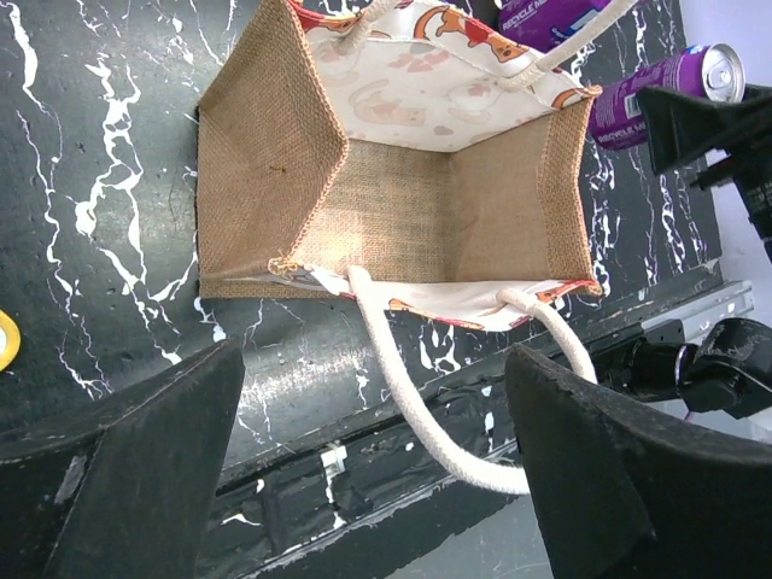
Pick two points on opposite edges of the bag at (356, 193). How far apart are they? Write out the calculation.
Real size ≈ 24.4 cm
Endpoints: (197, 193), (578, 193)
Apparent size = 578 - 197 = 381 px
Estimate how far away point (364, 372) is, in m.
0.381
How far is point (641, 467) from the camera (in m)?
0.072
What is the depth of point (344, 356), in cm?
37.2
